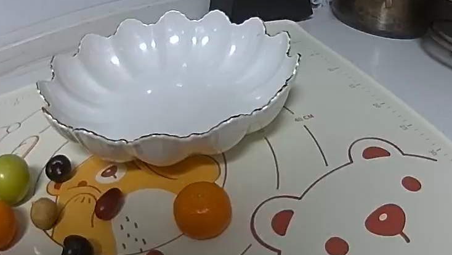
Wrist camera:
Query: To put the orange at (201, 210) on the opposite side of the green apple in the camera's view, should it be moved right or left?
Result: Left.
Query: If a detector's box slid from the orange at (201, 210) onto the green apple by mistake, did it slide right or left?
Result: Left.
